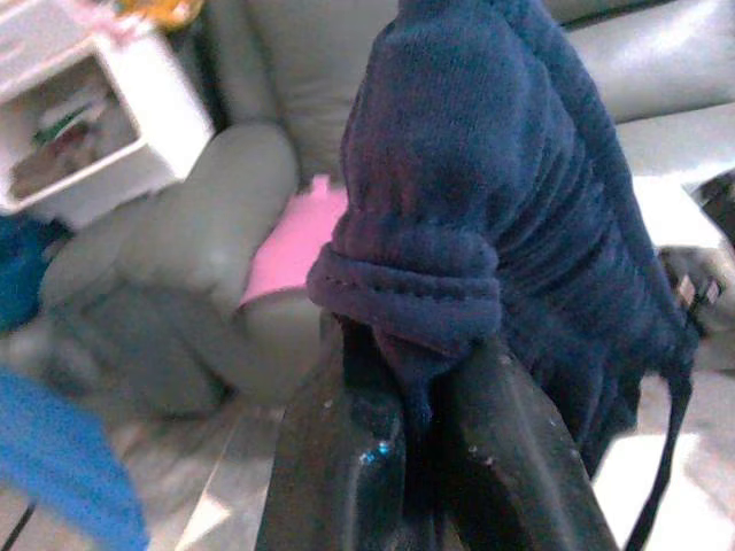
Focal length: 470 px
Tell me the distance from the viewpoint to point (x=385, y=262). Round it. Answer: 7 centimetres
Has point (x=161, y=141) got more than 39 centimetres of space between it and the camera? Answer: yes
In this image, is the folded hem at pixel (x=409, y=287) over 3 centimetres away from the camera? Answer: yes
